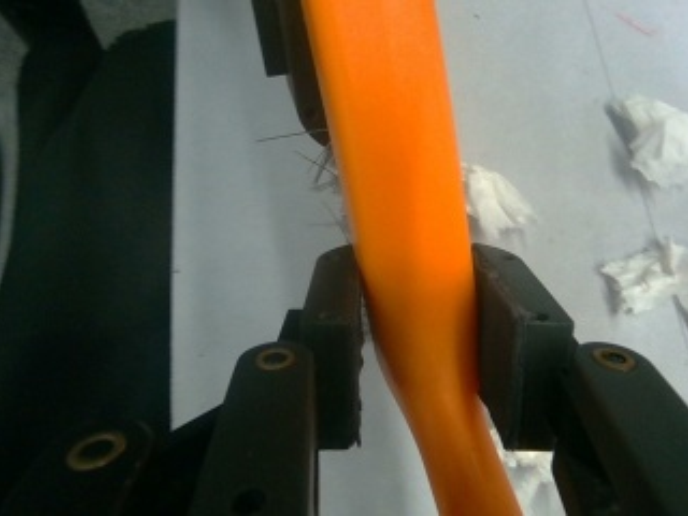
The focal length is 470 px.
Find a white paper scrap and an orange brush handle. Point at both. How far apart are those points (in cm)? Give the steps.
White paper scrap: pixel (663, 271), depth ≈ 18.1 cm
Orange brush handle: pixel (375, 37), depth ≈ 7.3 cm
Offset across the image ≈ 12.0 cm
Depth offset = 18.1 - 7.3 = 10.8 cm
Straight-line distance = √(offset across the image² + depth offset²) = √(12.0² + 10.8²) = 16.1 cm
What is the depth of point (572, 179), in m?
0.198
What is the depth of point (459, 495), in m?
0.091
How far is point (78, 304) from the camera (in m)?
0.268
